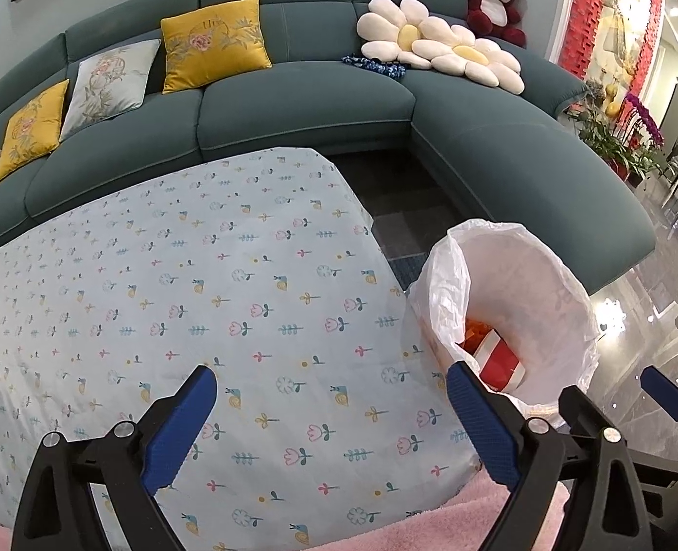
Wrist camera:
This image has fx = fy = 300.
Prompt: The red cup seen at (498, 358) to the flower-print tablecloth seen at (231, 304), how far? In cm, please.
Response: ~38.3 centimeters

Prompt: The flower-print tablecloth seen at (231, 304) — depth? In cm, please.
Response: Estimated at 30.5 centimeters.

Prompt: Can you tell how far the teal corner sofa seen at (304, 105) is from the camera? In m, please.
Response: Depth: 0.781 meters.

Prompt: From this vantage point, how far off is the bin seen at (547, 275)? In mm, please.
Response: It's about 353 millimeters away.

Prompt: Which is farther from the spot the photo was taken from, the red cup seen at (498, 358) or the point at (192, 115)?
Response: the point at (192, 115)

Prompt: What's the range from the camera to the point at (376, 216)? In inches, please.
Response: 40.8 inches, roughly.

